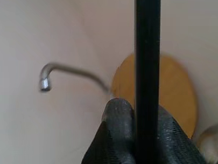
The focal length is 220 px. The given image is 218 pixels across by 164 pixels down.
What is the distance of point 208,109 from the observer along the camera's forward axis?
47.5cm

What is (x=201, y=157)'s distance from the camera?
0.062m

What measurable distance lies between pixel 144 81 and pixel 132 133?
1.8 centimetres

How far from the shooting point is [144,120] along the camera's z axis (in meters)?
0.061

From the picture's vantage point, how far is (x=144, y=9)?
0.200 feet

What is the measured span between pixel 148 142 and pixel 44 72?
411 millimetres

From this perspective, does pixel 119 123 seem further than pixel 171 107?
No

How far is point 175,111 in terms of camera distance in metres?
0.500

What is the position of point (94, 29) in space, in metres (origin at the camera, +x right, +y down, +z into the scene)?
(-0.049, -0.189, 0.798)

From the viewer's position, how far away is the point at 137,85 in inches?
2.43

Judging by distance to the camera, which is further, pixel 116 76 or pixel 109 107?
pixel 116 76

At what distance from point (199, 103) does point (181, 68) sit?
90 millimetres

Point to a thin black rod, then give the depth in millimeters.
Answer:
(147, 64), 61 millimeters

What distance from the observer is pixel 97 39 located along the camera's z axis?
31.31 inches

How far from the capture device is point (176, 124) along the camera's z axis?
7.2 centimetres

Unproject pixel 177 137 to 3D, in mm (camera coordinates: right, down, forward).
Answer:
(21, 17, 66)

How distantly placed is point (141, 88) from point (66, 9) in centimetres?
83.9
